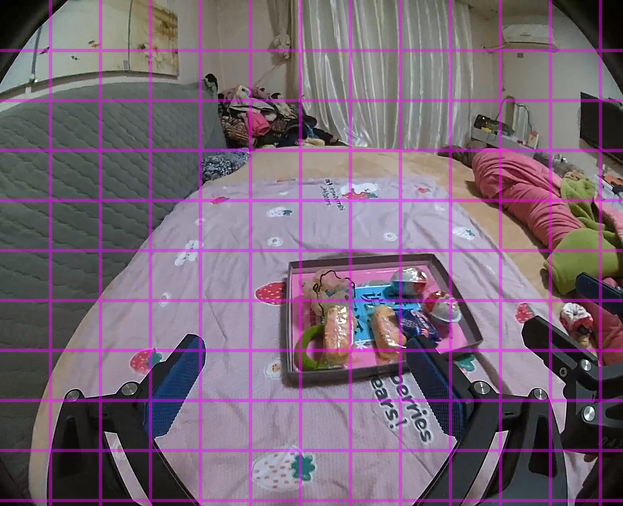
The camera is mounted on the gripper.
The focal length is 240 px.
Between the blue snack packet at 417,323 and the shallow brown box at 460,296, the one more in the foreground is the blue snack packet.
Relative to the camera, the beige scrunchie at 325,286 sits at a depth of 38.9 cm.
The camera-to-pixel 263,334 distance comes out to 36.3 cm.
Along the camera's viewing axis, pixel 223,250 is 53.1 cm out.
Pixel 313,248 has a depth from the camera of 51.8 cm.
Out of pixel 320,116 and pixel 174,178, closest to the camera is pixel 174,178.
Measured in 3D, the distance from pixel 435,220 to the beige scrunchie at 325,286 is 42.8 cm.
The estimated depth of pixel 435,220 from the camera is 60.5 cm.
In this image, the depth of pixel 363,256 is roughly 46.3 cm.
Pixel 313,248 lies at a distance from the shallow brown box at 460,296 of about 31.5 cm.
